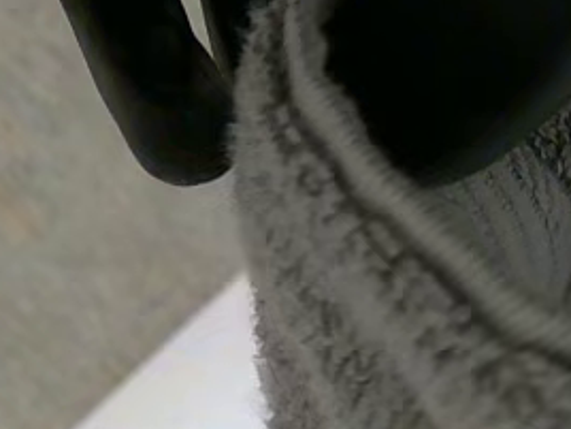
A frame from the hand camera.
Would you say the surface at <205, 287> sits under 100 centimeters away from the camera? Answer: yep
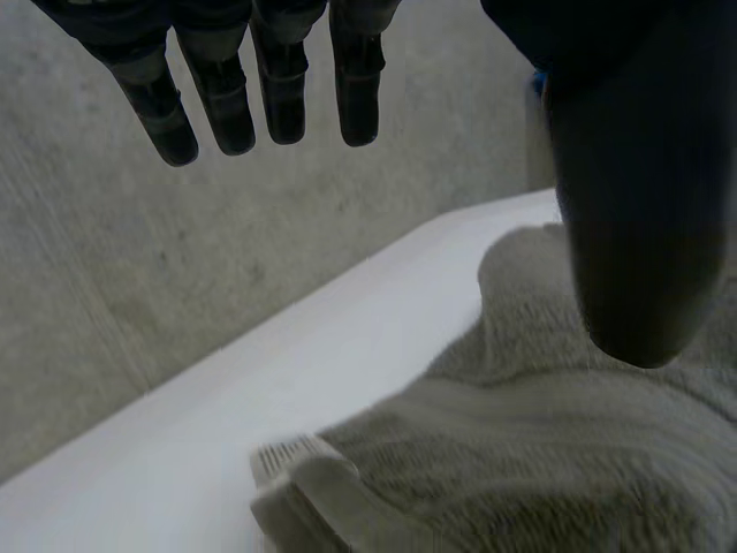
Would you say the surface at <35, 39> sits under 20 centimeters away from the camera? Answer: nope
